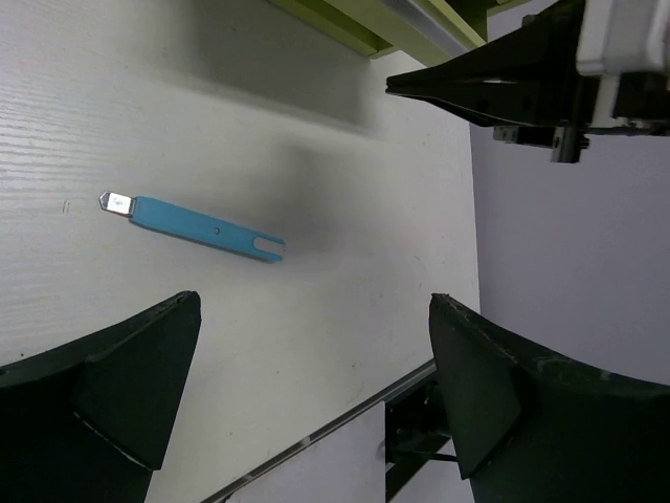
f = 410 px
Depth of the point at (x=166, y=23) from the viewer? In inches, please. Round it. 11
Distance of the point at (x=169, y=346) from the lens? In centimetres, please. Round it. 12
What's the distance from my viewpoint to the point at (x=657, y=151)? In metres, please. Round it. 0.59
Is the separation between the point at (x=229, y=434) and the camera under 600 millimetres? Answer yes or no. Yes.
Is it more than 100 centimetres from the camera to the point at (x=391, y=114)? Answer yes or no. No.
